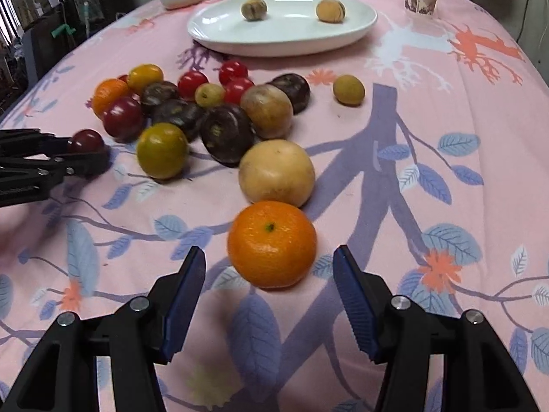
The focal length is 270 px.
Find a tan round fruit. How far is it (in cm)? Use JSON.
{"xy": [277, 171], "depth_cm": 14.4}
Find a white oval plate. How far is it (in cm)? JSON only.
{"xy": [292, 28], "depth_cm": 31.1}
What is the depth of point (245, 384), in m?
0.102
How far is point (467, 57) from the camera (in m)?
0.240
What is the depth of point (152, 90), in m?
0.231
